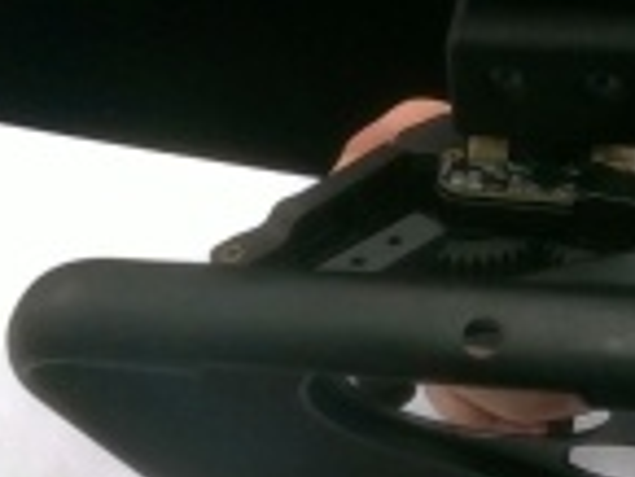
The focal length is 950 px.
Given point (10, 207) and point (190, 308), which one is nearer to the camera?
point (190, 308)

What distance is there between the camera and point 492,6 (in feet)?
0.638

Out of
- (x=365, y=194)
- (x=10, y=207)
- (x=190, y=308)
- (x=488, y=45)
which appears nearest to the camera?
(x=190, y=308)

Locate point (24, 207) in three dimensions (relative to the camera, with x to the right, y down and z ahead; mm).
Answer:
(-139, -14, 446)

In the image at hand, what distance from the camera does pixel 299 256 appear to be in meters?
0.210

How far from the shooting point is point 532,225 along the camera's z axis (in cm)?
20.9

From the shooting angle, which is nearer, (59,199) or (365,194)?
(365,194)

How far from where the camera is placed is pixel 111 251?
42.3cm

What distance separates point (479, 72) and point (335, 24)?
0.740 metres

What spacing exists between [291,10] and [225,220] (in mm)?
502

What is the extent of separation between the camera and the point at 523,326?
0.083 m

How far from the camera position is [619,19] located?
18.6 cm

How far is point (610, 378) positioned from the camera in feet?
0.267

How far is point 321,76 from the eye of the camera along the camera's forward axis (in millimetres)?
941

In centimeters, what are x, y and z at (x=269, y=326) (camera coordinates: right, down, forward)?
(-0.4, 0.8, 8.3)

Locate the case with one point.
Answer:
(444, 439)

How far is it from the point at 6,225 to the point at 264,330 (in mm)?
373

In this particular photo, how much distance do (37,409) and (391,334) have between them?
262mm
